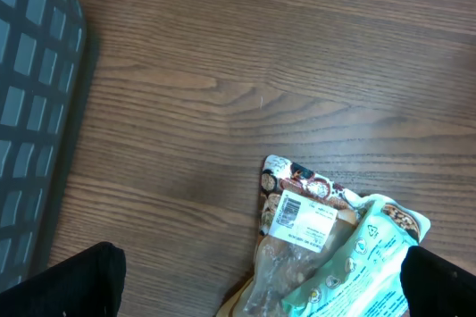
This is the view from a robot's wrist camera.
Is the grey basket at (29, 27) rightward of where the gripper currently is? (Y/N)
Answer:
N
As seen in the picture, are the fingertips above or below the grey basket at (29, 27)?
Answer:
The fingertips appear below the grey basket at (29, 27) in the picture.
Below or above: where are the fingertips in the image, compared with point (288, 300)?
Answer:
In the image, the fingertips are above point (288, 300).
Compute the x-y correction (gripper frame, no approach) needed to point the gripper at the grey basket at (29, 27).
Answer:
Go 6.0 inches to the left and 2.6 inches up.
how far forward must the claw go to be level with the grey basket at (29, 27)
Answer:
Close to 5.4 inches.
